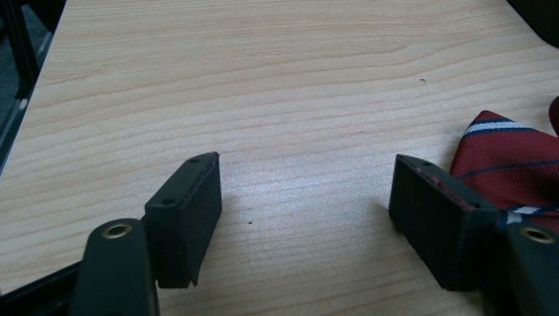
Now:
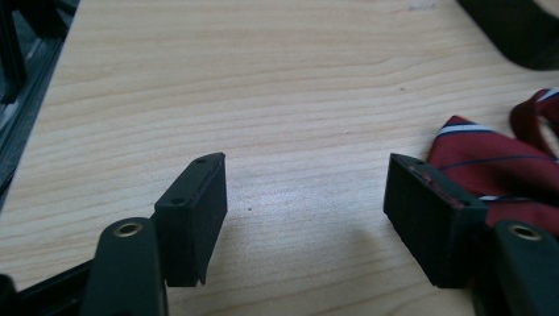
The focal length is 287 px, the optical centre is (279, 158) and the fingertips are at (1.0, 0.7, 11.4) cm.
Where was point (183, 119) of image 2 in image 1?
[178, 120]
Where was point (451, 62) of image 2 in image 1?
[479, 47]
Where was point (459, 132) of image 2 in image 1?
[490, 130]
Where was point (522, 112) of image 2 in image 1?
out of view
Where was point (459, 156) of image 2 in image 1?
[490, 158]
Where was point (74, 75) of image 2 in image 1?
[62, 74]
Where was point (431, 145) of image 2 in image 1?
[457, 145]
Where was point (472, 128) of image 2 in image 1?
[506, 125]
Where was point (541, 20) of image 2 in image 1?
out of view
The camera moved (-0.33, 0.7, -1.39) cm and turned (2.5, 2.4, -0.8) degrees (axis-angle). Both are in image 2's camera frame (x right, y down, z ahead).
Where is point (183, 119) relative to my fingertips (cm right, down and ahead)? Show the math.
Same point in image 1: (178, 120)
Lens distortion: small
Corrected for the turn = (178, 120) rotated by (-2.5, -2.4, 0.8) degrees = (165, 131)
Shift in x = 165 − 183 = -18 px
Pixels from centre = 165 − 279 = -114 px
Depth = (focal length × move right − pixels from centre × move ahead) / shift = (287 × (-0.33) − (-114) × (-1.39)) / (-18) = (-94.71 − 158.46) / (-18) = -253.17 / (-18) = 14.1 cm
Right of the camera = (x − centre x) × depth / focal length = (183 − 279) × 14.1 / 287 = -4.7 cm
Down from the camera = (y − centre y) × depth / focal length = (119 − 158) × 14.1 / 287 = -1.9 cm
From the fingertips = (right, down, depth) − fingertips = (-4.7, -1.9, 14.1) − (1.0, 0.7, 11.4) = (-5.7, -2.6, 2.7) cm
Between the fingers? no
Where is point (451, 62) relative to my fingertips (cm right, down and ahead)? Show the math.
Same point in image 1: (479, 47)
Lens distortion: small
Corrected for the turn = (479, 47) rotated by (-2.5, -2.4, 0.8) degrees = (460, 67)
Shift in x = 460 − 451 = 9 px, too small to triangulate
Estimated depth ≈ 17.4 cm
Right of the camera = (x − centre x) × depth / focal length = (451 − 279) × 17.4 / 287 = 10.4 cm
Down from the camera = (y − centre y) × depth / focal length = (62 − 158) × 17.4 / 287 = -5.8 cm
From the fingertips = (right, down, depth) − fingertips = (10.4, -5.8, 17.4) − (1.0, 0.7, 11.4) = (9.4, -6.5, 6.0) cm
Between the fingers? no
